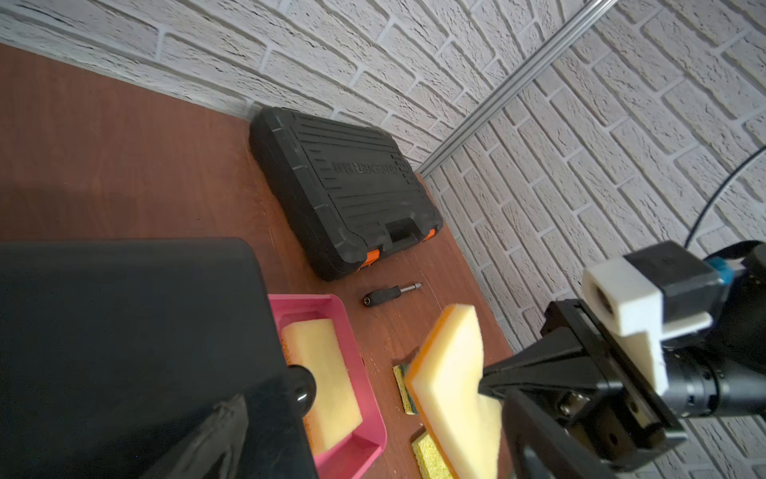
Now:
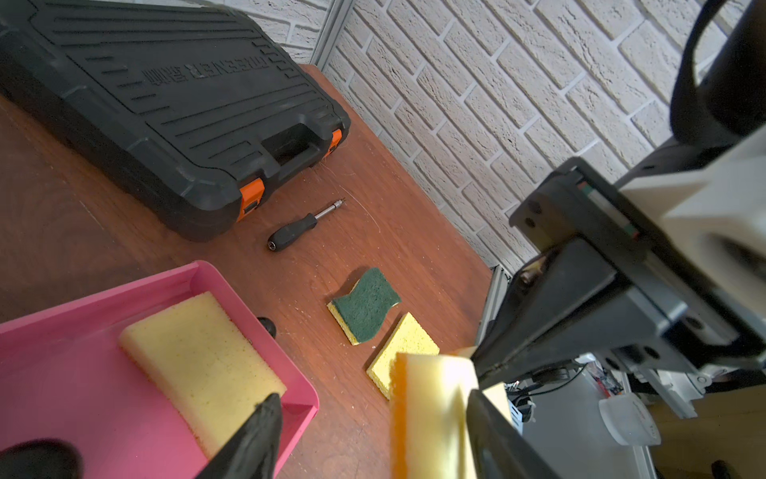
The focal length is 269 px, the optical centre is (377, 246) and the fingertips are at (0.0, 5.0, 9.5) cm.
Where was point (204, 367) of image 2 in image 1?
[322, 373]
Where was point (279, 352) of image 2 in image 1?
[366, 385]
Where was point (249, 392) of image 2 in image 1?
[342, 408]
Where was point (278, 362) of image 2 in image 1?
[362, 394]
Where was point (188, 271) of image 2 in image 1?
[324, 299]
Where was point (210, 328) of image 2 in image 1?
[327, 347]
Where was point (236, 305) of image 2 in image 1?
[347, 336]
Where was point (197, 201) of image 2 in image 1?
[342, 254]
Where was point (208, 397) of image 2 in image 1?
[322, 397]
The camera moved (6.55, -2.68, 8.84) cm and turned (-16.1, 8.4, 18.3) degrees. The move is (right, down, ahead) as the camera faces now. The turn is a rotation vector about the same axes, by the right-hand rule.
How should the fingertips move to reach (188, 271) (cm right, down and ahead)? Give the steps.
In image 1: (324, 299)
Lens distortion: small
Corrected for the turn = (324, 299) rotated by (16.1, -8.4, -18.3) degrees = (292, 245)
Parallax in x = 292 - 188 = 104 px
Pixels from centre = 292 - 377 = -85 px
Depth = (focal length · move right - pixels from centre · move ahead) / parallax = (269 · 6.55 - (-85) · 8.84) / 104 = (1761.95 - (-751.4)) / 104 = 2513.35 / 104 = 24.2 cm
Right of the camera ≈ -17.0 cm
Down from the camera ≈ 2.0 cm
Offset = (right, down, depth) - fingertips = (-17.0, 2.0, 24.2) - (0.0, 5.0, 9.5) = (-17.0, -3.0, 14.7) cm
Between the fingers? no
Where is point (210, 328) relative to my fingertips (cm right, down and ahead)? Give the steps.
In image 1: (327, 347)
Lens distortion: small
Corrected for the turn = (327, 347) rotated by (16.1, -8.4, -18.3) degrees = (312, 286)
Parallax in x = 312 - 210 = 102 px
Pixels from centre = 312 - 377 = -65 px
Depth = (focal length · move right - pixels from centre · move ahead) / parallax = (269 · 6.55 - (-65) · 8.84) / 102 = (1761.95 - (-574.6)) / 102 = 2336.55 / 102 = 22.9 cm
Right of the camera ≈ -14.2 cm
Down from the camera ≈ 6.5 cm
Offset = (right, down, depth) - fingertips = (-14.2, 6.5, 22.9) - (0.0, 5.0, 9.5) = (-14.2, 1.5, 13.4) cm
Between the fingers? no
